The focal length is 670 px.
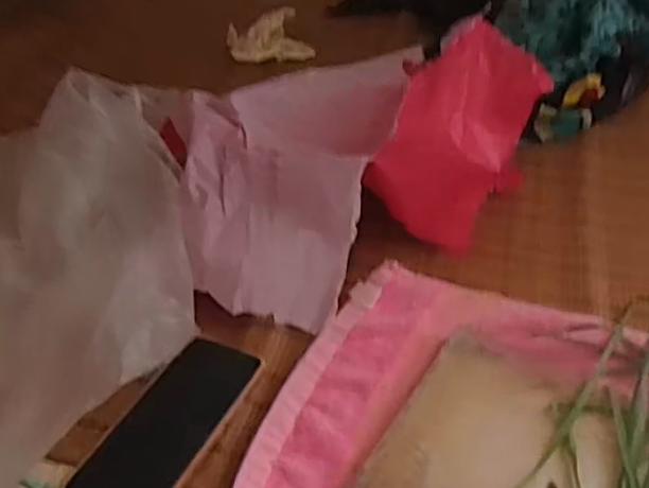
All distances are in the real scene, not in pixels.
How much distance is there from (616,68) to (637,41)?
0.043m

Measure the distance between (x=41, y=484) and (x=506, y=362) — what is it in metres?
0.351

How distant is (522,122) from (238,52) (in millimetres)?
418

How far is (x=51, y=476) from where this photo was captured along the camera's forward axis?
0.469m

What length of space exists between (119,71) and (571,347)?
65.5cm

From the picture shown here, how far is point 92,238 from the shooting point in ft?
1.779

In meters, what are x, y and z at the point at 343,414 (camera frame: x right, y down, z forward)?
(0.014, 0.130, 0.511)

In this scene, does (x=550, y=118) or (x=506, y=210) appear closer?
(x=506, y=210)

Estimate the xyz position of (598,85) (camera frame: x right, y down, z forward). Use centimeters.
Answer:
(33.1, -19.1, 80.8)

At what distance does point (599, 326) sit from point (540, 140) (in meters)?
0.303

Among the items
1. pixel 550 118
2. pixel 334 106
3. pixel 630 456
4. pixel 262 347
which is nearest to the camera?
pixel 630 456

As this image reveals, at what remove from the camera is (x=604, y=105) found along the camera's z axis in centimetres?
84.1

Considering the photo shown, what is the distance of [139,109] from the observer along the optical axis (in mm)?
648

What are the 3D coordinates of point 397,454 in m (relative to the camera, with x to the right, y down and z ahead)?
(0.051, 0.147, 0.468)

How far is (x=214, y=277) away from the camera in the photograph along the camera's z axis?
58.4 cm

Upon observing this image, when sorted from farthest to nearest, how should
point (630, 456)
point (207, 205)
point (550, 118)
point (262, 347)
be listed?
point (550, 118) → point (207, 205) → point (262, 347) → point (630, 456)

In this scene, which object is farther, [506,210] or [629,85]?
[629,85]

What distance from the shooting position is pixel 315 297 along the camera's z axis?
59.9 centimetres

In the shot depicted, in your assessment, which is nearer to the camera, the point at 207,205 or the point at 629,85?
the point at 207,205

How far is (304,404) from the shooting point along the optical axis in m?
0.516

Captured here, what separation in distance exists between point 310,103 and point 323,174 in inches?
5.30

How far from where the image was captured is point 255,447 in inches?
18.93

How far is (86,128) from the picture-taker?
58.1cm
